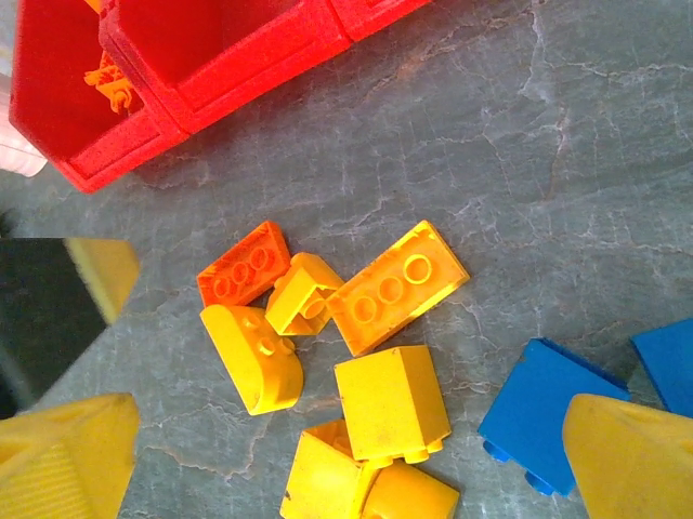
**If I push the blue brick at [521, 427] from its left side, will it move away from the centre or toward the centre of the photo? Return JSON.**
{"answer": "away from the centre"}

**If your gaze crosses the photo side to side and lands on the yellow cube at [395, 416] later than the blue brick at [521, 427], which edge is it heading toward, left or right? Return JSON.**
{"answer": "left"}

**With pixel x growing to the right, is the gripper's x-coordinate larger or smaller than the yellowish lego at [261, 361]'s in the camera image? Return JSON.**
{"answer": "larger"}

**Would a rightward sideways sweep of the gripper, in the camera's view, be the direction that could clip the yellowish lego at [261, 361]? Return JSON.**
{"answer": "no"}

